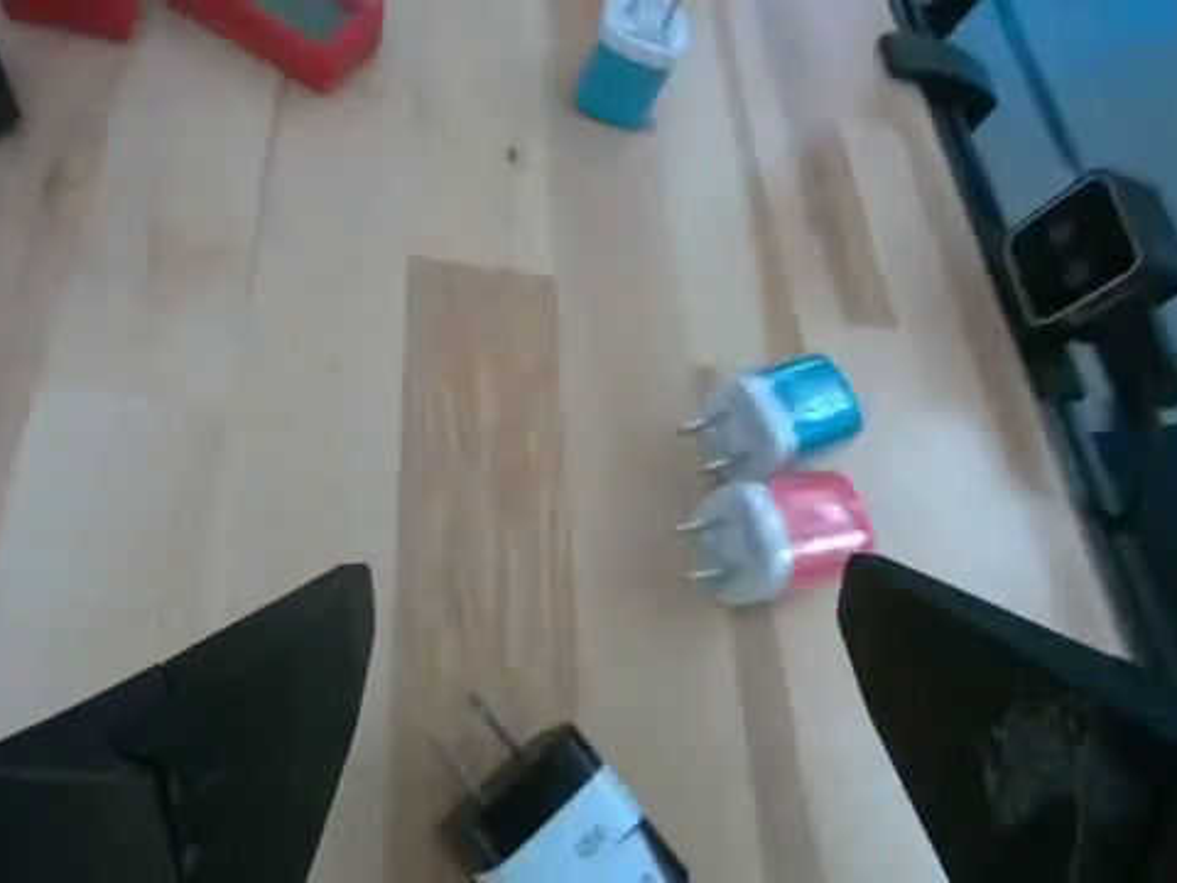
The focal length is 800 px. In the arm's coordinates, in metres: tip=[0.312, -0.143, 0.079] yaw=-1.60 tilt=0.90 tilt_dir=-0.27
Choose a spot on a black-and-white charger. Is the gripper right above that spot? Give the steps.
Black-and-white charger: at (565, 820)
Where the gripper would land: (479, 714)
Error right in the picture ≈ 0.011 m
Error up in the picture ≈ -0.025 m
Picture right, in the arm's axes = (cos(yaw), sin(yaw)) = (cos(-1.60), sin(-1.60)) = (-0.029, -1.000)
Picture up, in the arm's axes = (-sin(yaw), cos(yaw)) = (1.000, -0.029)
Move = error right × picture right + error up × picture up = 0.011 × (-0.029, -1.000) + (-0.025) × (1.000, -0.029) = (-0.025, -0.010) m
New position = tip + move = (0.312, -0.143) + (-0.025, -0.010) = (0.287, -0.153) m
Distance to move = √((-0.025)² + (-0.010)²) = 0.027 m
Lined up (within 0.02 m)? 0.027 ≥ 0.02, so no
